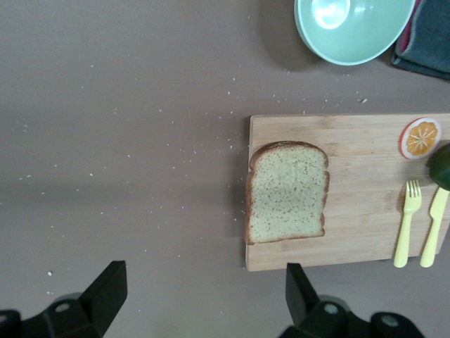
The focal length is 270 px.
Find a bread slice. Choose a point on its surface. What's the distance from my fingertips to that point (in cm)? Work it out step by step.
Where the fingertips would meet: at (208, 269), depth ≈ 16.4 cm
Bread slice: at (288, 179), depth ≈ 35.0 cm
Forward = object depth - fingertip depth = 35.0 - 16.4 = 18.6 cm
Right of the fingertips ≈ 9.0 cm
Down from the fingertips ≈ -4.8 cm
Straight-line distance = √(forward² + right² + down²) = √(18.6² + 9.0² + (-4.8)²) = 21.2 cm
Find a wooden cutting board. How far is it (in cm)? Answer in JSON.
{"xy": [369, 172], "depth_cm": 37.8}
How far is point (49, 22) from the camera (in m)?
0.283
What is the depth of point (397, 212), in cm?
40.9
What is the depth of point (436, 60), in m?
0.322
